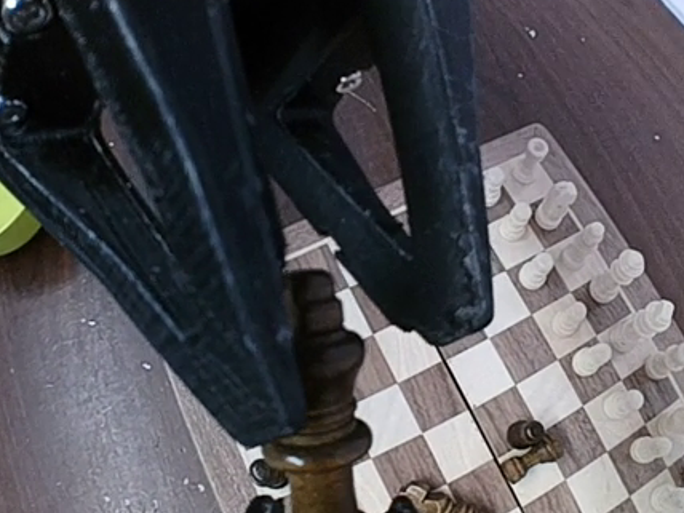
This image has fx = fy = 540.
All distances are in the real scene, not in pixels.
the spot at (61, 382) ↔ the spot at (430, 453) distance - 234 mm
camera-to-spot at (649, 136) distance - 378 mm
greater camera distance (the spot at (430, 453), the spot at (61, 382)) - the spot at (61, 382)
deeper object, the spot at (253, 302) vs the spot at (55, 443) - the spot at (55, 443)
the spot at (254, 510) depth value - 86 mm
